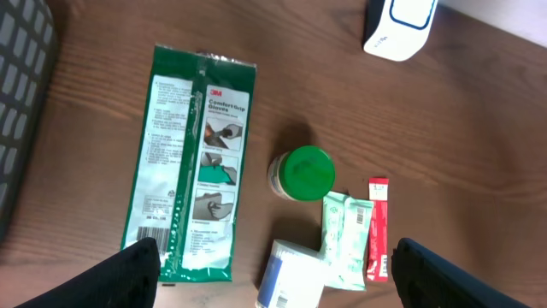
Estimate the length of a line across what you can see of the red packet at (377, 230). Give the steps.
True size ≈ 15.7 cm
Opposite edges: (377, 281), (378, 178)
Size in pixels = sqrt((378 - 377)^2 + (281 - 178)^2) = 103 px
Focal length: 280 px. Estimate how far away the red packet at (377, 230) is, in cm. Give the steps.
Depth = focal length * true size / size in pixels = 280 * 15.7 / 103 = 42.7 cm
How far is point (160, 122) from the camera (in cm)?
36.1
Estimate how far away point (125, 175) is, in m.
0.353
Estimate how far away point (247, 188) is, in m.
0.392
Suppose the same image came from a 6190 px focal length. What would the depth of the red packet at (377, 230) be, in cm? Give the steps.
Depth = focal length * true size / size in pixels = 6190 * 15.7 / 103 = 943.5 cm
